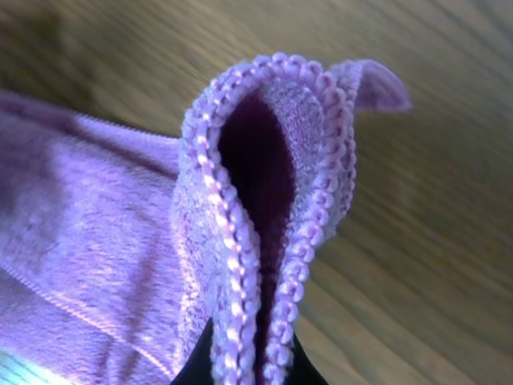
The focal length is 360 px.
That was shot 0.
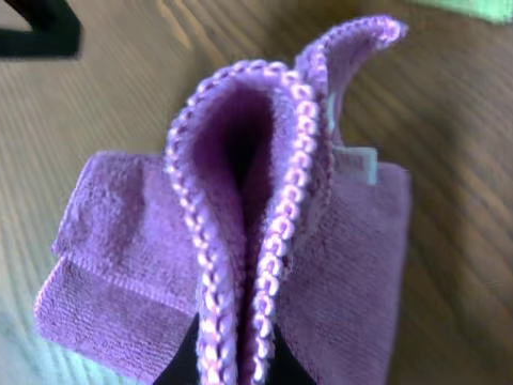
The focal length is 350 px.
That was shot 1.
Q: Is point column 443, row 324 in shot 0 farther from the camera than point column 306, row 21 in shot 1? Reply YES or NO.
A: NO
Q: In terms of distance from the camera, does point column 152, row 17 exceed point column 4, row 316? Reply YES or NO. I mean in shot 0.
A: YES
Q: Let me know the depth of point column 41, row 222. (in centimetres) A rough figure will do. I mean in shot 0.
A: 18 centimetres
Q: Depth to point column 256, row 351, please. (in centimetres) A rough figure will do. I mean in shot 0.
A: 7 centimetres
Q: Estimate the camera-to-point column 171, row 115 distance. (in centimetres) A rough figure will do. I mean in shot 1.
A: 23 centimetres
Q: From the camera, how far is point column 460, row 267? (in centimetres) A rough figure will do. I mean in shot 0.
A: 20 centimetres
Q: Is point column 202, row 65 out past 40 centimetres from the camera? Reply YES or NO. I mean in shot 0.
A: NO
